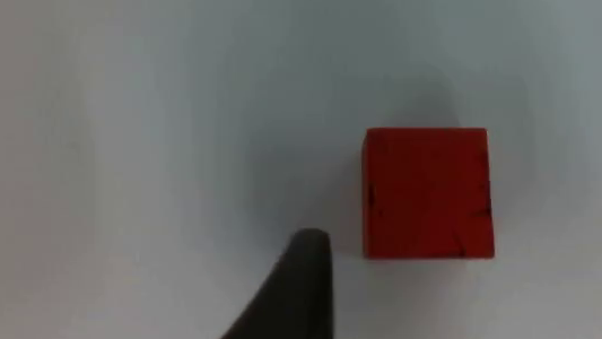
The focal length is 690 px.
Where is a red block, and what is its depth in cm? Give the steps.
Position in the image: (426, 192)
Endpoints: (428, 128), (428, 259)
Span in the image = 259 − 128 = 131 px
True span ≈ 5.0 cm
Distance = focal length × true span ÷ span in the image = 690 × 5.0 ÷ 131 = 26.3 cm
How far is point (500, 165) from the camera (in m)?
0.32
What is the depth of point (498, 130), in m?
0.32
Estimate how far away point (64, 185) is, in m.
0.31
